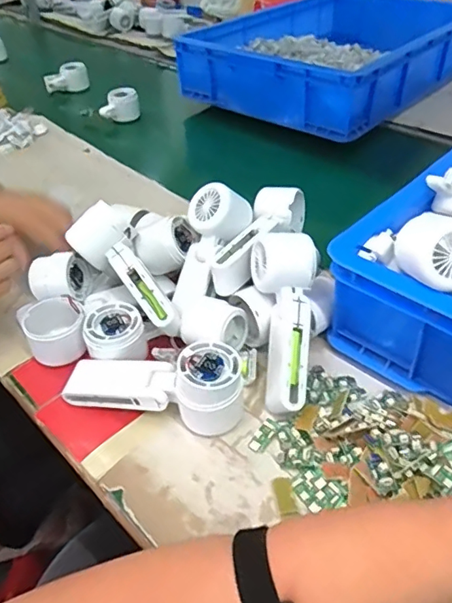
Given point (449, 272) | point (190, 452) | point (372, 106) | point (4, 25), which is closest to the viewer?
point (449, 272)

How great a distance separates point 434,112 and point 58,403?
0.809 meters

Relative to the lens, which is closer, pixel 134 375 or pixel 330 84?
pixel 134 375

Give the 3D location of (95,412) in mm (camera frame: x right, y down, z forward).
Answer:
(-122, 103, 490)

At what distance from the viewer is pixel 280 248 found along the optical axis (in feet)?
1.546

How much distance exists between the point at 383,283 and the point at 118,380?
0.825 ft

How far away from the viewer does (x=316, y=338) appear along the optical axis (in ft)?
1.724

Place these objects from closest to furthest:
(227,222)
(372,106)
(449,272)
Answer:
(449,272), (227,222), (372,106)

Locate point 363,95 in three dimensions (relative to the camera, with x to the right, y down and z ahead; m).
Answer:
(0.220, -0.329, 0.799)

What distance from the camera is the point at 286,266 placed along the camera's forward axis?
0.474 metres

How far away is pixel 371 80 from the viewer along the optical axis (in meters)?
0.797

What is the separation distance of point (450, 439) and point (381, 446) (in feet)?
0.176

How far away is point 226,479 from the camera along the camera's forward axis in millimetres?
433

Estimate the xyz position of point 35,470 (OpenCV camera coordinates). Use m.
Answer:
(-0.258, 0.228, 0.716)

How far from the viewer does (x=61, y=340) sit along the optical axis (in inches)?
20.60

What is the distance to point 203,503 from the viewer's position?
42.0 cm

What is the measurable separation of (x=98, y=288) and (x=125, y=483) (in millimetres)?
226

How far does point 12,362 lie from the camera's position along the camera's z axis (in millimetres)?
543

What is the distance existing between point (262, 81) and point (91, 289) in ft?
1.702

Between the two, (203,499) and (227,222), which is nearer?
(203,499)

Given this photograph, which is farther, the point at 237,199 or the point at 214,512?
the point at 237,199

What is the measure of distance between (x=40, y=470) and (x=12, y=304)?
0.832 ft

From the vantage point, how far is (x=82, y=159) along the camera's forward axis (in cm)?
89.6
